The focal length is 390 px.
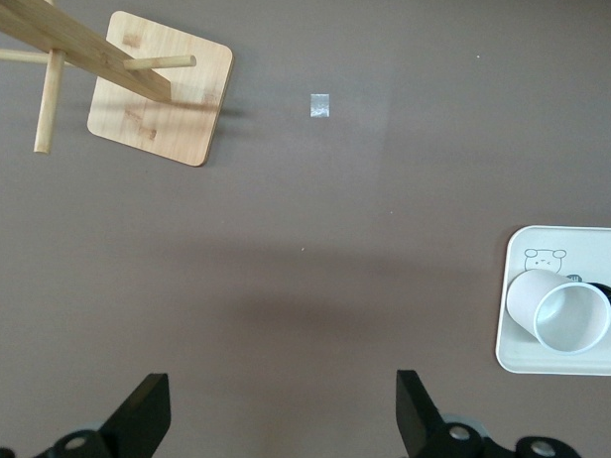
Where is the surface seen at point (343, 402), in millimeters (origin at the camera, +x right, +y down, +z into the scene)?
(58, 263, 574)

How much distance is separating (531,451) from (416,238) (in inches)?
17.90

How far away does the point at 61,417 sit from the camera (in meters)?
0.58

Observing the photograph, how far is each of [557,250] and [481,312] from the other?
0.452 ft

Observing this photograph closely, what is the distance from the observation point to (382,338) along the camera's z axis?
558mm

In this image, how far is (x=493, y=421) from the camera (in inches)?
22.71

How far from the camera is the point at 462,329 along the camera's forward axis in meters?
0.56

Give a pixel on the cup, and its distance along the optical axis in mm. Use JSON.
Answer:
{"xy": [558, 310], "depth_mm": 542}

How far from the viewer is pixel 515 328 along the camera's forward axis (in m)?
0.55

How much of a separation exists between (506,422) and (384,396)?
7.68 inches

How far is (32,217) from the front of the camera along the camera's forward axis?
536 millimetres

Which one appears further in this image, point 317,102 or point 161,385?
point 317,102

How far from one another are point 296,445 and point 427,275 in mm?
332

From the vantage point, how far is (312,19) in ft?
1.62

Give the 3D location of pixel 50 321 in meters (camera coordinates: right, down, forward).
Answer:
(-0.374, 0.136, 0.559)

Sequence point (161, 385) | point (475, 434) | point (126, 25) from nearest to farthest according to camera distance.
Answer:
point (475, 434) → point (161, 385) → point (126, 25)

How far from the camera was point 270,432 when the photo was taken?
1.913 feet

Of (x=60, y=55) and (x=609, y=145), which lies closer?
(x=60, y=55)
